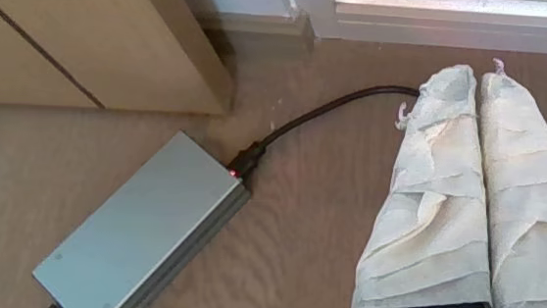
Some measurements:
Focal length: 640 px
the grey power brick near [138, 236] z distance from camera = 736mm.
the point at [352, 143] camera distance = 779mm.
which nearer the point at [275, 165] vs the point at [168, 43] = The point at [168, 43].
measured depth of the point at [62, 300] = 731mm.
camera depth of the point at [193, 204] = 734mm.
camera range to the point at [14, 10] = 637mm.
